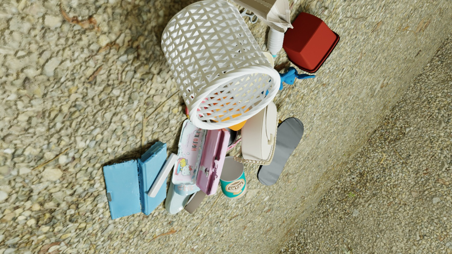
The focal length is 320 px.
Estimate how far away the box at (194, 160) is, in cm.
90.0
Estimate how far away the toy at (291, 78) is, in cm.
105.2
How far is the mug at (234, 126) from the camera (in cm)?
87.2
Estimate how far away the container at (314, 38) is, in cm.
101.3
